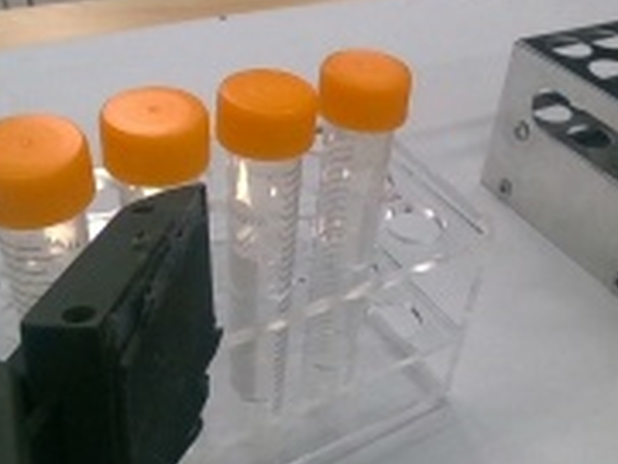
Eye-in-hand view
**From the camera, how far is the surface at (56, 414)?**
7.1 centimetres.

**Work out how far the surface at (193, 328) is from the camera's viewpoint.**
It's about 9.2 centimetres away.

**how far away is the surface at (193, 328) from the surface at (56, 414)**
Best guess: 2.3 centimetres.

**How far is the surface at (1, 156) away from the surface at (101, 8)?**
42.9 centimetres or so.

